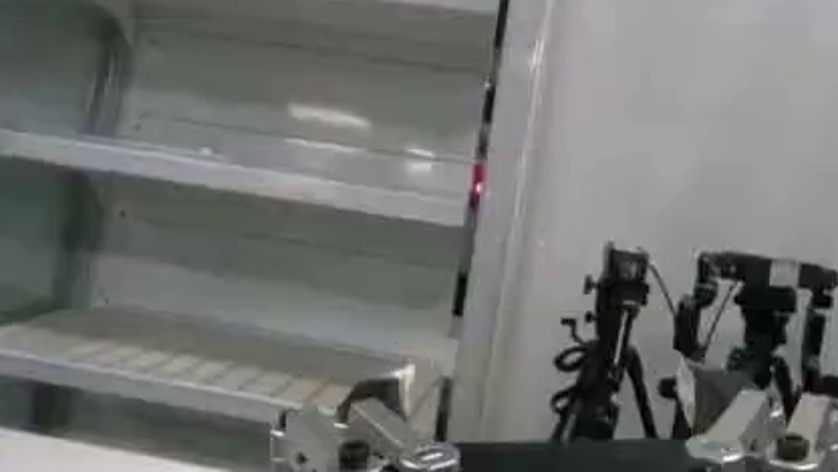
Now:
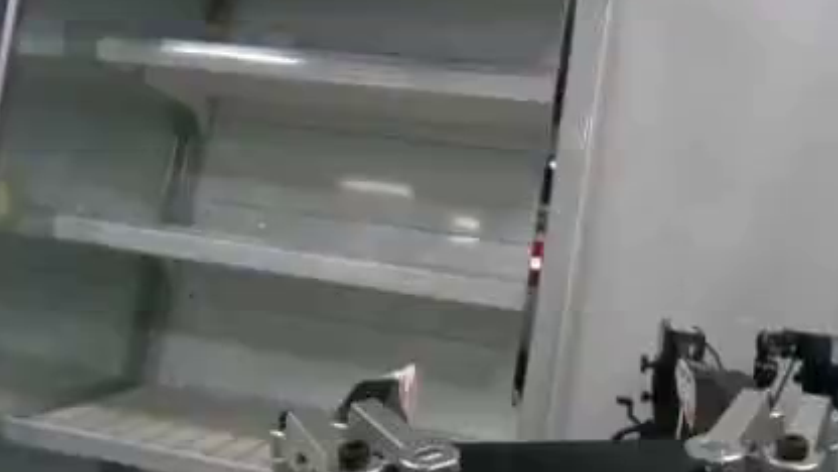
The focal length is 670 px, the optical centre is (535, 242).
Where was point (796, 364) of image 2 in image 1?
[736, 285]
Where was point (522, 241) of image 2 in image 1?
[464, 158]
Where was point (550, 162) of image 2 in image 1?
[491, 81]
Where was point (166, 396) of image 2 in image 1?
[99, 317]
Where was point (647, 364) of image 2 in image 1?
[591, 284]
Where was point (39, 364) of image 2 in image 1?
out of view
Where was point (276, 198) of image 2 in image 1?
[211, 113]
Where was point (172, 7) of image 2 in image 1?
out of view
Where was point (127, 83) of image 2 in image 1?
out of view
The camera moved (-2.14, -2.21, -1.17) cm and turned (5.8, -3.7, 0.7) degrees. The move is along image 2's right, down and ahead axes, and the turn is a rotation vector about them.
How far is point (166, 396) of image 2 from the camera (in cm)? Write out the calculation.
Same point in image 1: (99, 317)
Lens distortion: small
With the camera's turn undone = (99, 317) rotated by (-5.8, 3.7, -0.7) degrees = (153, 387)
Parallax in x = 153 − 166 = -13 px
Pixels from centre = 153 − 535 = -382 px
Depth = (focal length × move right − pixels from centre × move ahead) ÷ parallax = (670 × (-2.14) − (-382) × (-1.17)) ÷ (-13) = (-1433.8 − 446.94) ÷ (-13) = -1880.74 ÷ (-13) = 144.7 cm
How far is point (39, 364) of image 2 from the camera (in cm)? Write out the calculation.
Same point in image 1: out of view, so can't triangulate
Depth ≈ 126.2 cm
